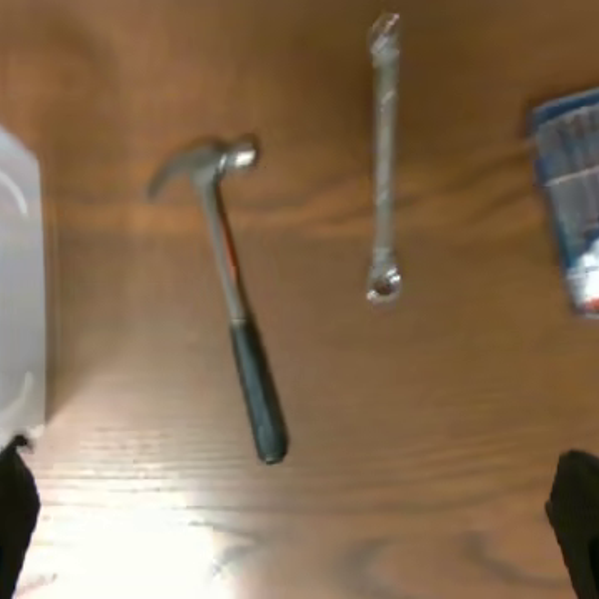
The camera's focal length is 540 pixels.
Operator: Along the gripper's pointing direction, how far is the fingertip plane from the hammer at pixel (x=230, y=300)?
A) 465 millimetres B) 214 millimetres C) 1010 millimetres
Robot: B
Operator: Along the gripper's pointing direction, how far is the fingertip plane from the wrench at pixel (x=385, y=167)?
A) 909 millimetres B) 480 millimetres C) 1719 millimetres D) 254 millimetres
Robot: D
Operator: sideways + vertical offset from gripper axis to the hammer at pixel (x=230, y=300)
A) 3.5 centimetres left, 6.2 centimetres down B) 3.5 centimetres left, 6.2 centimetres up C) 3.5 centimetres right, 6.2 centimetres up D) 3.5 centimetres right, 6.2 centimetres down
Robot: A
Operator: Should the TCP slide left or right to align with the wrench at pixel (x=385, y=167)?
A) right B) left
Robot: A
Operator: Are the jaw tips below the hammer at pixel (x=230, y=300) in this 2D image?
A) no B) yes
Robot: B
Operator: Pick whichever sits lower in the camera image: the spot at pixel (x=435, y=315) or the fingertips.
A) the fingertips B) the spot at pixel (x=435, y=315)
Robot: A
